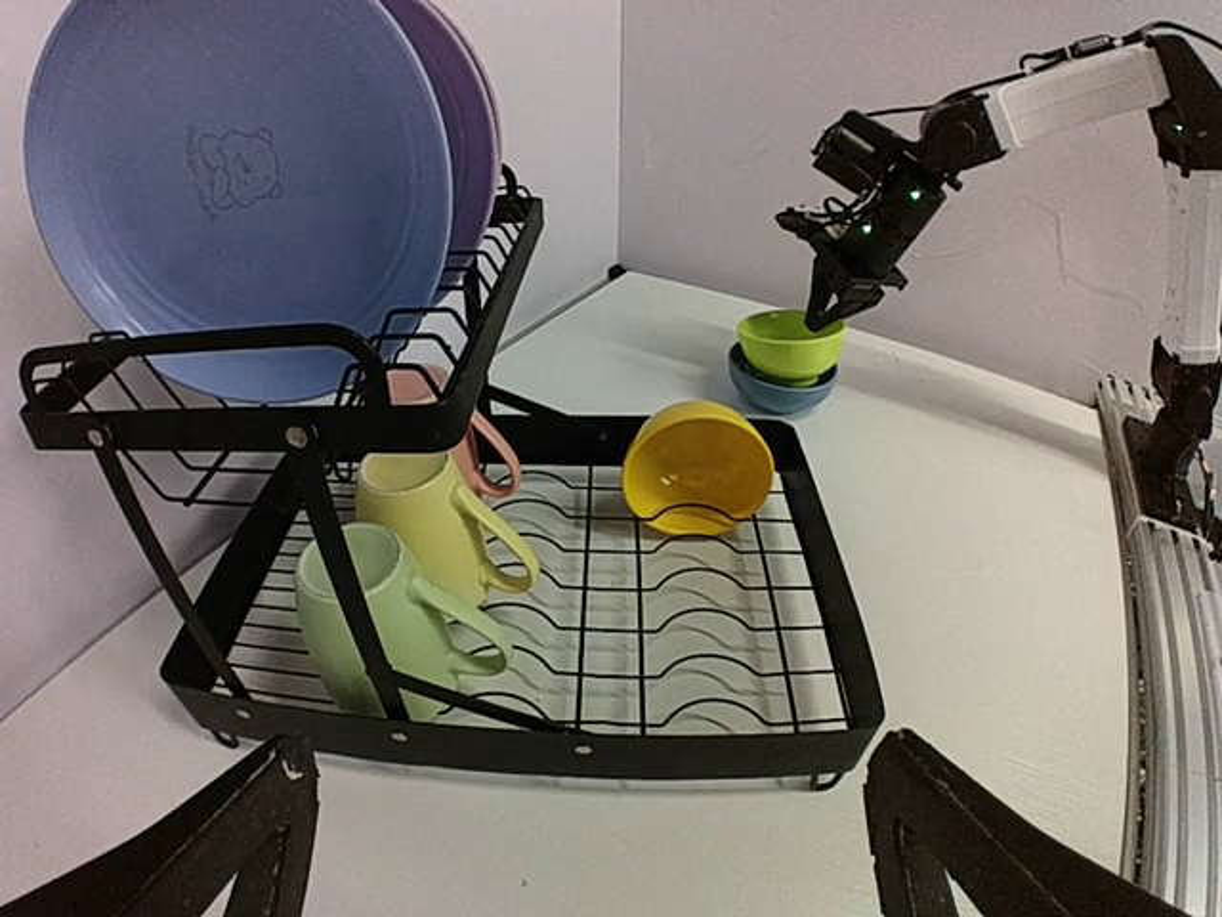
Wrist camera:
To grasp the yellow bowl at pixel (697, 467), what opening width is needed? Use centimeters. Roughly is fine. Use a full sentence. Measured across, the yellow bowl at pixel (697, 467) comes to 11 centimeters.
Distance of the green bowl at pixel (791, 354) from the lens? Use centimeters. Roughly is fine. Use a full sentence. Measured from the camera, the green bowl at pixel (791, 354) is 60 centimeters away.
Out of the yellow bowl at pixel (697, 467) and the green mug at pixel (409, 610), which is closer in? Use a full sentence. Of the yellow bowl at pixel (697, 467) and the green mug at pixel (409, 610), nearest the camera position is the green mug.
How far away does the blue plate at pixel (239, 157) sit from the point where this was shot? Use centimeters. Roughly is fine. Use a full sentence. The camera sees the blue plate at pixel (239, 157) at a depth of 22 centimeters.
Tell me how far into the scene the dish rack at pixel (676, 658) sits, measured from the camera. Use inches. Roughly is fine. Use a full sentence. Looking through the camera, the dish rack at pixel (676, 658) is about 16 inches away.
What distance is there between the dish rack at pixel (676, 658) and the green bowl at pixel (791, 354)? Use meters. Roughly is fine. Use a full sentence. Between the dish rack at pixel (676, 658) and the green bowl at pixel (791, 354), the distance is 0.33 meters.
